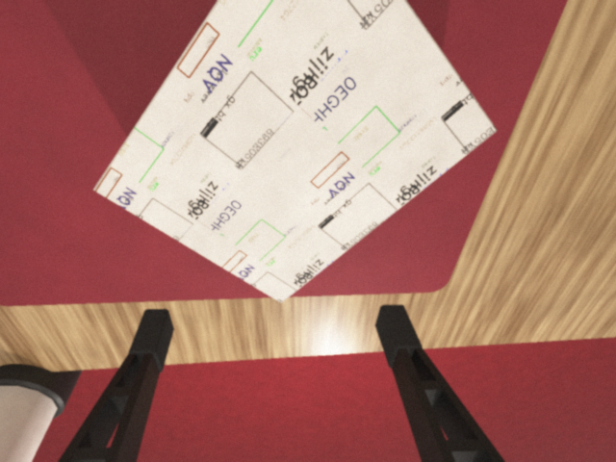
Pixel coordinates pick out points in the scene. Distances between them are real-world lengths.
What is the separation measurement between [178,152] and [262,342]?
0.254 metres

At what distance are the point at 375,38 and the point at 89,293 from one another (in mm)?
302

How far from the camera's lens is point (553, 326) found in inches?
15.59

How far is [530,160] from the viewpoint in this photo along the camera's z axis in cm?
26.6

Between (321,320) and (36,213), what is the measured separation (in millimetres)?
272

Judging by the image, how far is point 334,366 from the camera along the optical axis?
1.575m

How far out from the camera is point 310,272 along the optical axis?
0.687 feet

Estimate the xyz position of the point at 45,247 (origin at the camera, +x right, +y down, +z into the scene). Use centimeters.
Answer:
(-21.8, 1.4, 24.5)

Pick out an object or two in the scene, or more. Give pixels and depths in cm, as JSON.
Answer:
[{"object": "box", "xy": [294, 134], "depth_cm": 15.7}]

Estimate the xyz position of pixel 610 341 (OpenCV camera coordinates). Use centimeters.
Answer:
(141.8, 52.6, 171.7)

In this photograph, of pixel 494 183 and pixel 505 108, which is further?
pixel 494 183

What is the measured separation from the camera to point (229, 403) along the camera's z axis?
166.2 cm

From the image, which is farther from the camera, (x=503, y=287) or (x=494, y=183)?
(x=503, y=287)

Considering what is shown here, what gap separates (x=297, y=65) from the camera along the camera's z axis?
14.0 centimetres

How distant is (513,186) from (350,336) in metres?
0.209

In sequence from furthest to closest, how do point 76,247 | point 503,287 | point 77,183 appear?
point 503,287 → point 76,247 → point 77,183

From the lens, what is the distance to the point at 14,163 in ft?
0.670

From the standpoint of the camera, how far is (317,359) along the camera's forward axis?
1.528m
